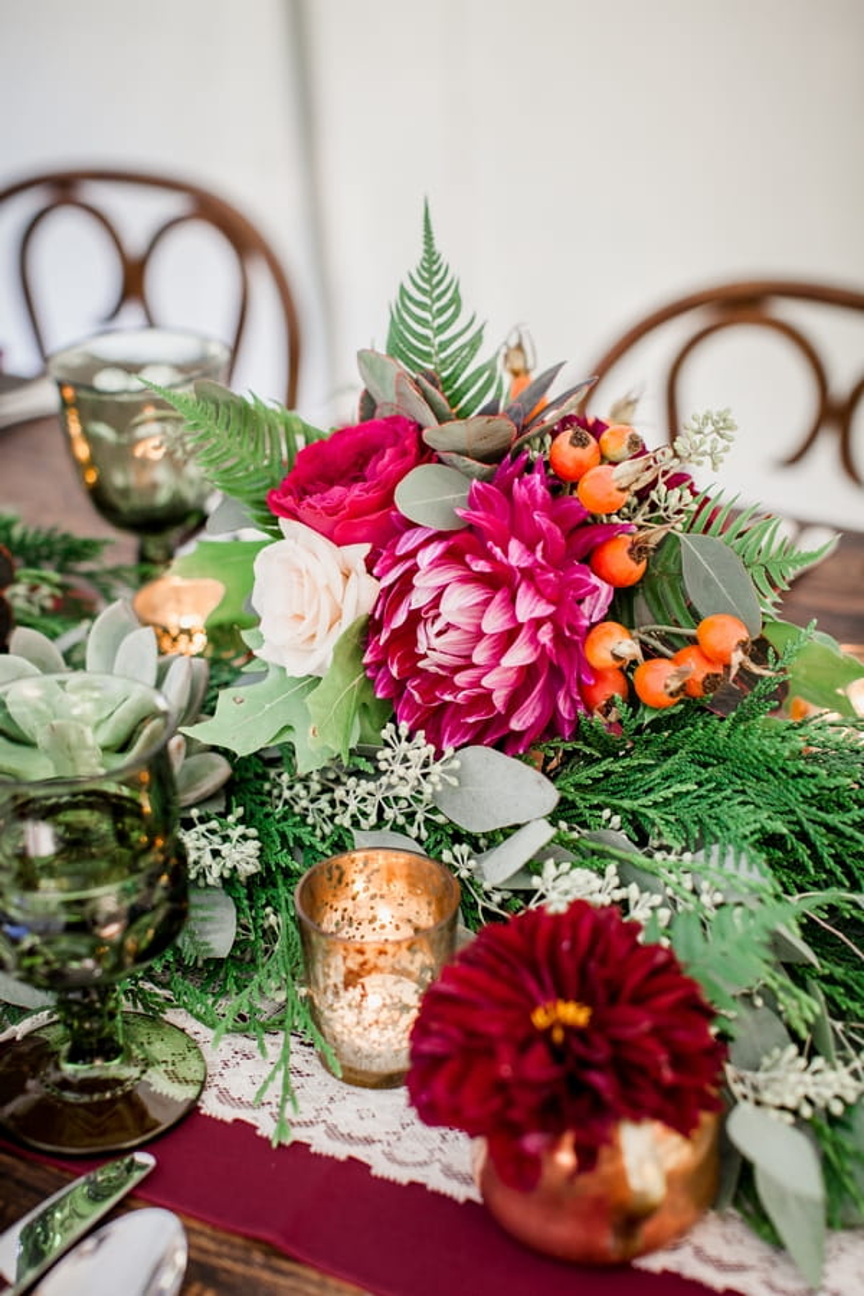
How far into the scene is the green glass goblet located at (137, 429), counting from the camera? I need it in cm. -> 88.7 cm
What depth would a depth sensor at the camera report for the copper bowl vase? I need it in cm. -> 54.0 cm
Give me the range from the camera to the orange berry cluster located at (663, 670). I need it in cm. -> 66.0 cm
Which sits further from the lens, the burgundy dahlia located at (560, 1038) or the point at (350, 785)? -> The point at (350, 785)
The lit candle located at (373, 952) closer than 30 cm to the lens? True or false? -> False
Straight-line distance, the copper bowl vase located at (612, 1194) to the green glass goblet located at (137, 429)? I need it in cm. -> 47.6 cm
